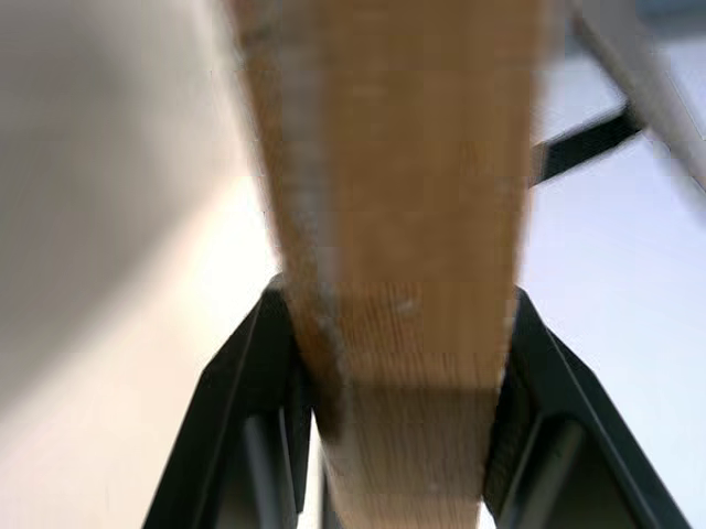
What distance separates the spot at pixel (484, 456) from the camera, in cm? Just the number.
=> 6.8
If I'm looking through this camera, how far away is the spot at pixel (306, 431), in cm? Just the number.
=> 7.4
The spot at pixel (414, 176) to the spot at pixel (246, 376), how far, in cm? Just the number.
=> 3.6
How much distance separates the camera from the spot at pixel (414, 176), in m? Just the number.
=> 0.053
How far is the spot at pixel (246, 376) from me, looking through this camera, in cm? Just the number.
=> 6.2
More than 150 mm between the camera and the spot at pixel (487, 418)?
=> nope
